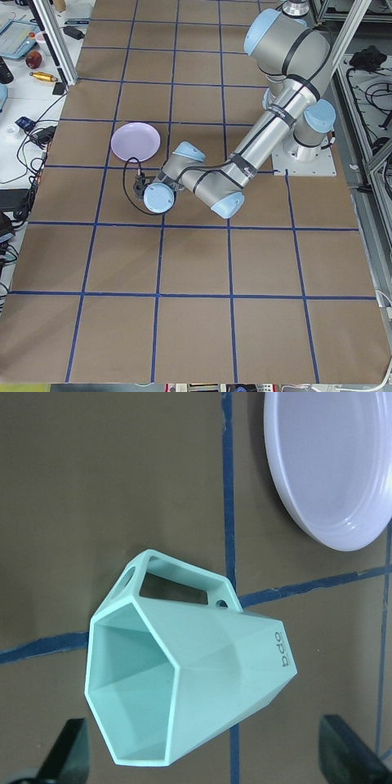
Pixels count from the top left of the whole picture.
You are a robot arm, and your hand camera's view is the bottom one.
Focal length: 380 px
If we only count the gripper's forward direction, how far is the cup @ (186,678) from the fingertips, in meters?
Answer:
0.006 meters
